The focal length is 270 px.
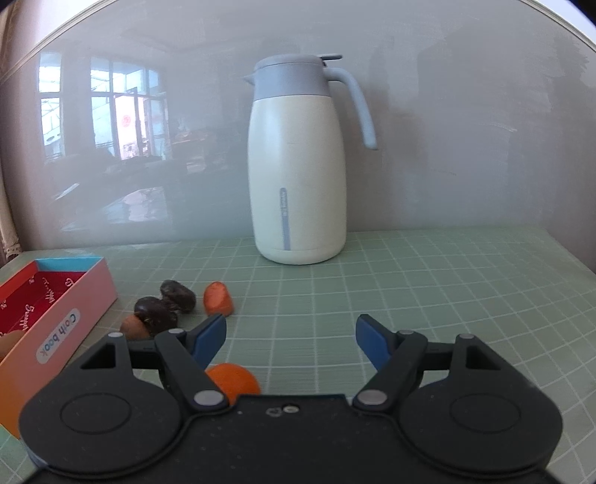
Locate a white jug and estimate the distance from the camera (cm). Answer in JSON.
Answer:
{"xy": [298, 179], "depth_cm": 30.5}

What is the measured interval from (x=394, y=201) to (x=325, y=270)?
0.199 meters

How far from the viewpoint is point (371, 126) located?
29.1 cm

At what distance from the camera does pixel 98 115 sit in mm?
396

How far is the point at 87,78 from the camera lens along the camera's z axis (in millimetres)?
359

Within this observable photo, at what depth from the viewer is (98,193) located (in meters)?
0.464

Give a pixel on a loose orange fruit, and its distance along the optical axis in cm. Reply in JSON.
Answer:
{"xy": [235, 382], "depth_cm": 15.0}

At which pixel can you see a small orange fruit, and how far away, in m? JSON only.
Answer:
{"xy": [218, 298], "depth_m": 0.260}

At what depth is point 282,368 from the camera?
0.203 m

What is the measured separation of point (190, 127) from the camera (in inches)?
16.06

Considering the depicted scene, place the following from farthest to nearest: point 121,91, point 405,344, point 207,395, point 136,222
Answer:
1. point 136,222
2. point 121,91
3. point 405,344
4. point 207,395

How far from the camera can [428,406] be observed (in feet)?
0.165

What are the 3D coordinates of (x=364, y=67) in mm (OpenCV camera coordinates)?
(111, -288, 352)

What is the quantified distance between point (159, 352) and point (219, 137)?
1.347 ft

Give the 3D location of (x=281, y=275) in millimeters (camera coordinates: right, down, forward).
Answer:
(-13, 27, 331)

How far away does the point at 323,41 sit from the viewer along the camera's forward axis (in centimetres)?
33.7

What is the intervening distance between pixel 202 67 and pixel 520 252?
1.946 ft

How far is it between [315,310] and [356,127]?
291 mm

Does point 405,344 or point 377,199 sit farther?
point 377,199

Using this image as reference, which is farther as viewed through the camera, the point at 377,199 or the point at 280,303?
the point at 377,199
